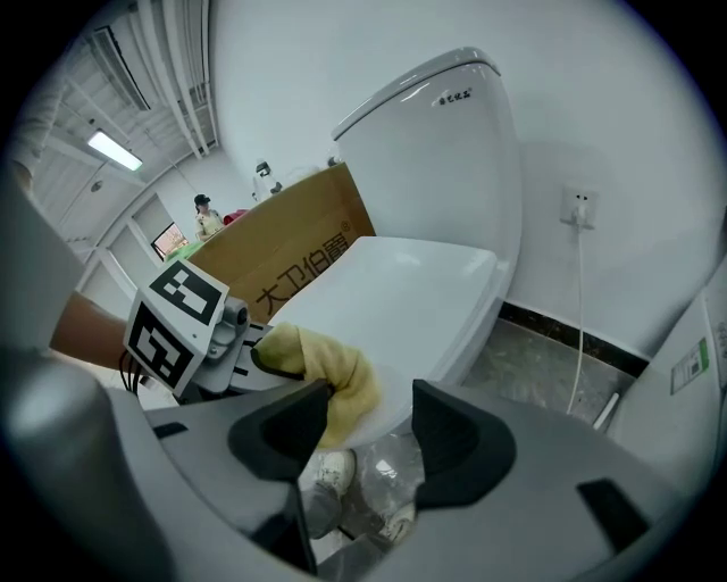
Which of these is closer to the viewer: the lid at <398, 289> or the cloth at <328, 370>?
the cloth

Which of these is closer to the viewer: pixel <416, 408> or pixel <446, 174>?
pixel <416, 408>

Which of these is closer to the viewer: pixel <304, 441> or pixel <416, 263>?
pixel <304, 441>

